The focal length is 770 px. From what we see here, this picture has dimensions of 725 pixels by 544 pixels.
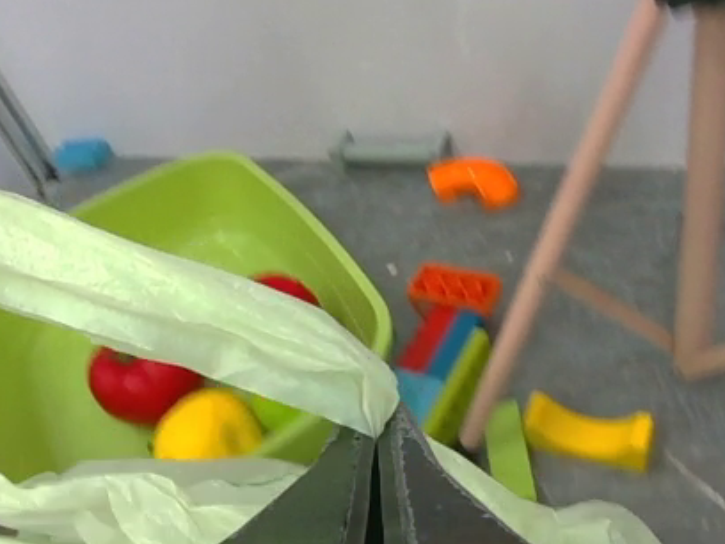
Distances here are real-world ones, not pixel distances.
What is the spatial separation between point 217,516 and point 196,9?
0.651 meters

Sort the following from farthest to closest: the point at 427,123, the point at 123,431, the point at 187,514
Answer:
1. the point at 427,123
2. the point at 123,431
3. the point at 187,514

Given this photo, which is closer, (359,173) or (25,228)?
(25,228)

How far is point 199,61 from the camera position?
0.782 meters

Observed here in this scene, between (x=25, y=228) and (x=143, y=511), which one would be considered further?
(x=143, y=511)

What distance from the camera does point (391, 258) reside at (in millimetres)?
659

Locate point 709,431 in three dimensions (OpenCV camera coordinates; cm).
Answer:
(21.5, 9.8, 46.1)

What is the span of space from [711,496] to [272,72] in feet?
1.776

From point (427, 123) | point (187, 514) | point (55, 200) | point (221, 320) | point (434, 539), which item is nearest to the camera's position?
point (434, 539)

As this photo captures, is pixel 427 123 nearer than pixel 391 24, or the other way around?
pixel 391 24

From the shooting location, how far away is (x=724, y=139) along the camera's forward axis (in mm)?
359

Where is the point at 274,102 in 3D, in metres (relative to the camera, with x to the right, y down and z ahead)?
(-0.086, -0.167, 0.780)

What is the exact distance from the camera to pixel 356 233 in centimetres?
69.6

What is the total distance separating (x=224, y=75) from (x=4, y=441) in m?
0.414

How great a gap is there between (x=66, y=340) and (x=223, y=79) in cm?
29.9

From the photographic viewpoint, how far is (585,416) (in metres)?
0.492

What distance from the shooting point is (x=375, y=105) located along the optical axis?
73.8 cm

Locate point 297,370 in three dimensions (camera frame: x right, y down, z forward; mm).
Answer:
(-11, 17, 130)

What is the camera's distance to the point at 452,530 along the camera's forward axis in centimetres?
8.3

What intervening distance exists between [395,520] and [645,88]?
1.986ft

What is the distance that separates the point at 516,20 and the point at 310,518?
1.969 ft

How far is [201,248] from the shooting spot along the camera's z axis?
2.386 feet

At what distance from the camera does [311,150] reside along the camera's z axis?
806mm
